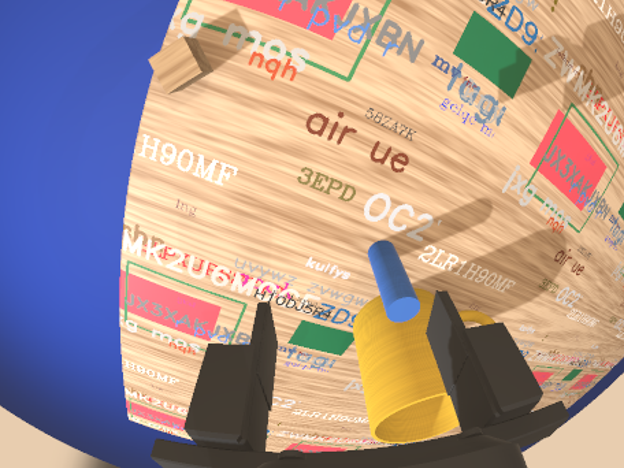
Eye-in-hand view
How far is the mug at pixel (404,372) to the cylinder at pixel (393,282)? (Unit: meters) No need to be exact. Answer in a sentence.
It's about 0.06 meters.
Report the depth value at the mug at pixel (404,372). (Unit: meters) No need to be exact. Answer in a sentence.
I'd estimate 0.19 meters.
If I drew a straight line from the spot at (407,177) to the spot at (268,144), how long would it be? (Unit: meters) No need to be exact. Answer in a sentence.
It's about 0.09 meters.
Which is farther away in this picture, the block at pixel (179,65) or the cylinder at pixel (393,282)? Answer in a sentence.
The cylinder sits farther back.
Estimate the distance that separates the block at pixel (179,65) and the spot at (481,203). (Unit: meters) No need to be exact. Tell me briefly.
roughly 0.23 meters
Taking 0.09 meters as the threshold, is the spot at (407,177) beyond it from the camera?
Yes.
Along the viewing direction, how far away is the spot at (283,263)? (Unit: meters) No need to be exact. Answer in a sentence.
The camera is 0.23 meters from the spot at (283,263).
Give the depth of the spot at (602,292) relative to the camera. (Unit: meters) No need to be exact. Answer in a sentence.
The spot at (602,292) sits about 0.29 meters away.
